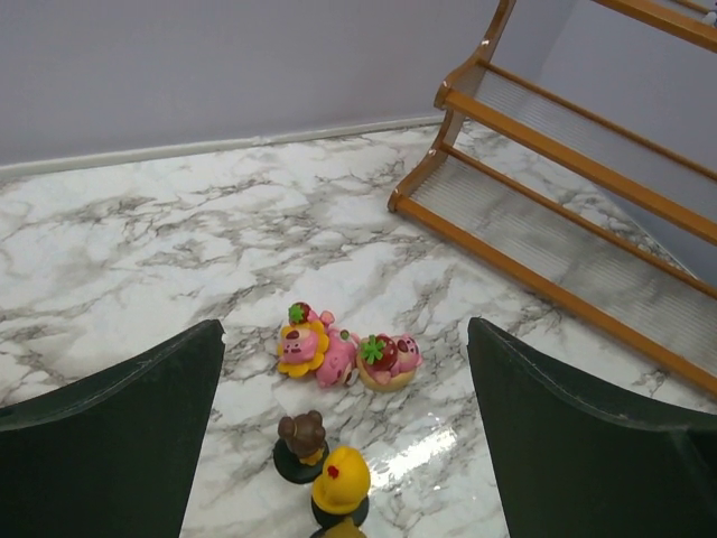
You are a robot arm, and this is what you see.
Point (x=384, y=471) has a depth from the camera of 0.38m.
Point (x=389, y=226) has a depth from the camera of 0.57m.
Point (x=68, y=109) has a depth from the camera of 0.50m.
